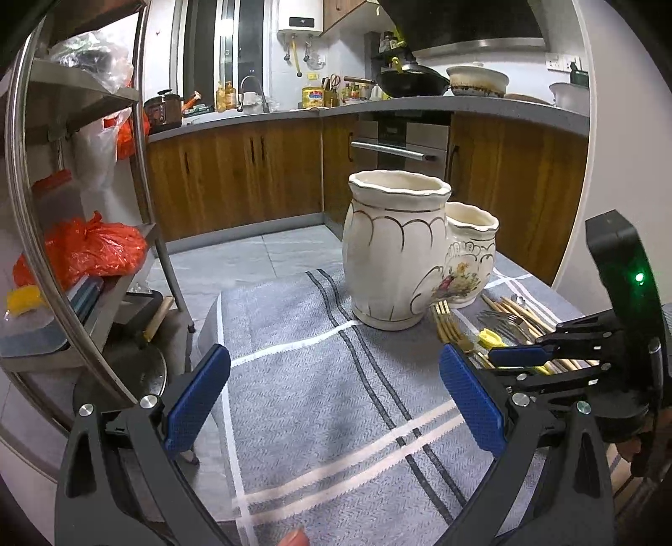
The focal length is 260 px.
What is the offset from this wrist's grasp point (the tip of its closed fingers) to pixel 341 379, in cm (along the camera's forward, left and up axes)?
(6.0, -0.7, -4.6)

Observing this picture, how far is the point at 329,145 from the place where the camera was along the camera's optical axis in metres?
1.38

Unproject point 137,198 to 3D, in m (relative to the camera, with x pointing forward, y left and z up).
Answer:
(1.177, 1.170, 0.465)

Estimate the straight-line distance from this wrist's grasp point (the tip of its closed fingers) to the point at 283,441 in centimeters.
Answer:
8.3

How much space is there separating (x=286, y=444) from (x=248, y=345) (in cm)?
10.1

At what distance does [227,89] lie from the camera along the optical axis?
4.903 ft

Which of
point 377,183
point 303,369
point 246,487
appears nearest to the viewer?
point 246,487

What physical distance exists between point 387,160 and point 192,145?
1085mm

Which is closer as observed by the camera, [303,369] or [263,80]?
[303,369]

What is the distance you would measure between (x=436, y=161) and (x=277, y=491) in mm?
798

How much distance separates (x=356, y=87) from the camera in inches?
58.90

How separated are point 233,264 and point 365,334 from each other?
1.25 meters

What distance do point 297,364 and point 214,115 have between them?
2.05 metres

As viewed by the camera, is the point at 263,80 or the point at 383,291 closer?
the point at 383,291

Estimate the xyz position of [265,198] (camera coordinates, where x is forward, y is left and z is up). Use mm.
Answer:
(1525, 421, 485)

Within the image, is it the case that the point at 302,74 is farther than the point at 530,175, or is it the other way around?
the point at 302,74

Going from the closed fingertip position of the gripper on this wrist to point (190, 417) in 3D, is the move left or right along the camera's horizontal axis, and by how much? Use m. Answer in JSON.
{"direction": "left", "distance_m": 0.048}

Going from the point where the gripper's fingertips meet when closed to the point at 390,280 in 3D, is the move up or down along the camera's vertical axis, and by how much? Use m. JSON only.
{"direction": "up", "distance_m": 0.031}

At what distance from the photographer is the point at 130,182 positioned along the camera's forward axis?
1.08 meters

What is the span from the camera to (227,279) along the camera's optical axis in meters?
1.23

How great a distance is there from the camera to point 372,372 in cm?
19.6

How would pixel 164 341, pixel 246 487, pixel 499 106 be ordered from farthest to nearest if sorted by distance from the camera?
pixel 164 341 → pixel 499 106 → pixel 246 487

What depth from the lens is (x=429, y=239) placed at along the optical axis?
18.2cm

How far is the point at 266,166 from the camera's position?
1.42m

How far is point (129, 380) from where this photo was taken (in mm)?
438

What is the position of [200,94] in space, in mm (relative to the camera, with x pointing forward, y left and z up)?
(1485, 1060, 1448)

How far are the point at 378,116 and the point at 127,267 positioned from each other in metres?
1.00
